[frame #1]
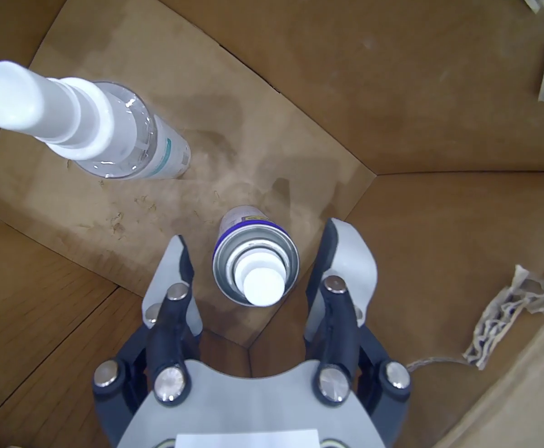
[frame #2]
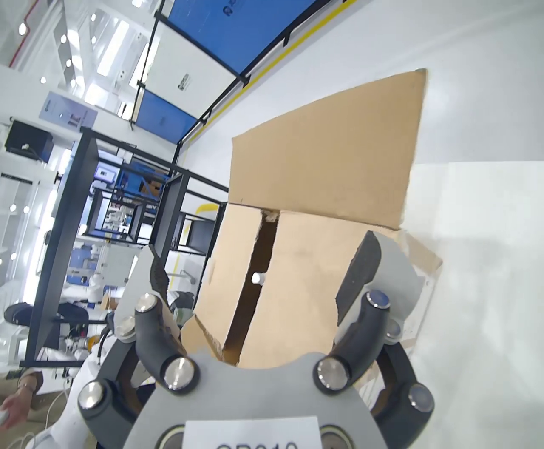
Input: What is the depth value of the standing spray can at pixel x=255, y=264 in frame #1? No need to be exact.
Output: I'd estimate 94 millimetres.
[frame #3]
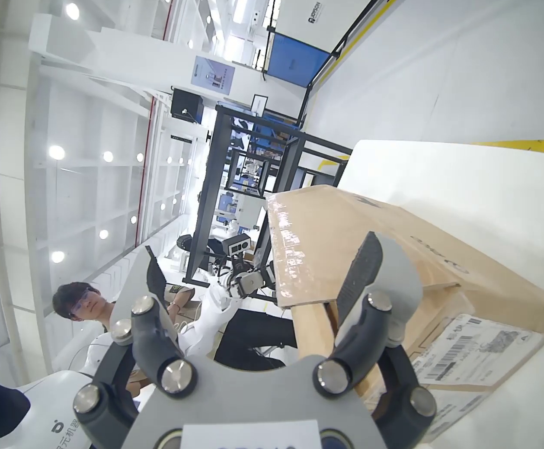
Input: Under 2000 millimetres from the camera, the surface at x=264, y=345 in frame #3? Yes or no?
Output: Yes.
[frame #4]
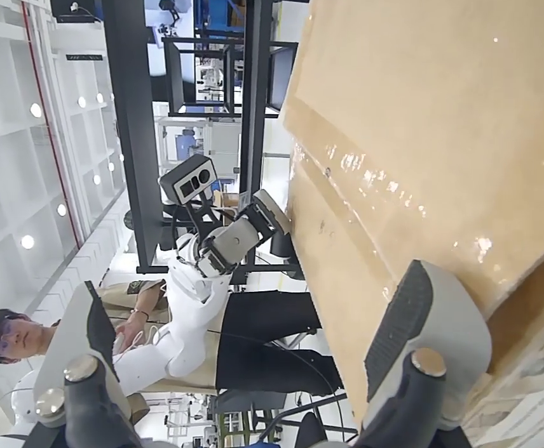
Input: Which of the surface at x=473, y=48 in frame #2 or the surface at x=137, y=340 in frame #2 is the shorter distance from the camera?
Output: The surface at x=137, y=340 in frame #2 sits closer.
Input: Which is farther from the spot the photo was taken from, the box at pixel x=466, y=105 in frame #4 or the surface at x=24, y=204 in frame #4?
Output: The surface at x=24, y=204 in frame #4 is farther.
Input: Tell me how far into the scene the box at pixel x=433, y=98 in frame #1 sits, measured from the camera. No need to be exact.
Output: Somewhere near 90 millimetres.
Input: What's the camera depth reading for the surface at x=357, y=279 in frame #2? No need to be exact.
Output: Looks like 82 millimetres.
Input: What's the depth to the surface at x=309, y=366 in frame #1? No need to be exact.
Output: Around 65 millimetres.
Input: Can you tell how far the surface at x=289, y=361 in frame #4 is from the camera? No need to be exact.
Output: Roughly 982 millimetres.
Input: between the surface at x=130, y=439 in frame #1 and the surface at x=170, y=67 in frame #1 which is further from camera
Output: The surface at x=170, y=67 in frame #1 lies farther out.
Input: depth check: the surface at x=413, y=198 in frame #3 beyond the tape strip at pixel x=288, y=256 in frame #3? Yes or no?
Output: Yes.
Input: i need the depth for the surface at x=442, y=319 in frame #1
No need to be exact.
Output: Roughly 102 millimetres.
